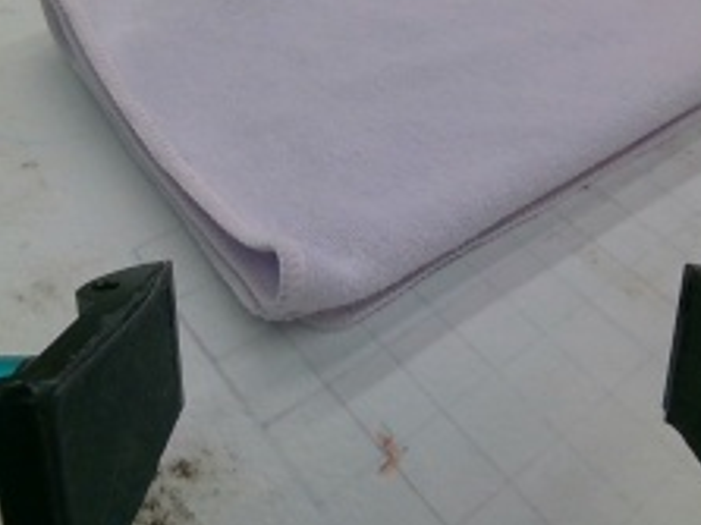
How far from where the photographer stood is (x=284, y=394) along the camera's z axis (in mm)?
177

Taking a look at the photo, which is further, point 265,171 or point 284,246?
point 265,171

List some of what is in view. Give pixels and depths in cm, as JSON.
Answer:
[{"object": "towel", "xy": [479, 67], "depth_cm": 25.2}]

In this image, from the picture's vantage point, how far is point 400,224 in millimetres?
196

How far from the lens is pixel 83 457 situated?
0.236 ft

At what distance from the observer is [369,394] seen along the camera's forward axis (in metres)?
0.18

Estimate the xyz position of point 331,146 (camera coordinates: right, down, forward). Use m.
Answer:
(-0.006, -0.037, 0.219)

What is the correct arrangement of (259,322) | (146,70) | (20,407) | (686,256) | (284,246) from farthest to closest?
(146,70) → (686,256) → (259,322) → (284,246) → (20,407)

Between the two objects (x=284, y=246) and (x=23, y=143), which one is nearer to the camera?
(x=284, y=246)

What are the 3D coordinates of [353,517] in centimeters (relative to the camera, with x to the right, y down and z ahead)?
(0.1, 5.9, 15.8)

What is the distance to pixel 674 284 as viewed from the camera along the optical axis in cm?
20.8

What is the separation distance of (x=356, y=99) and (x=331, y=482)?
0.430 feet

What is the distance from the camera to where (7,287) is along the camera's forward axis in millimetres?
194

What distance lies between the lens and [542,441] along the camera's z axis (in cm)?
17.3

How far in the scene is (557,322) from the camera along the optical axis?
0.646ft

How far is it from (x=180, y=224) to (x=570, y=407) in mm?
126

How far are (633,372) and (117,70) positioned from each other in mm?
187

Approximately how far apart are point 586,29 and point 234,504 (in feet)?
0.73
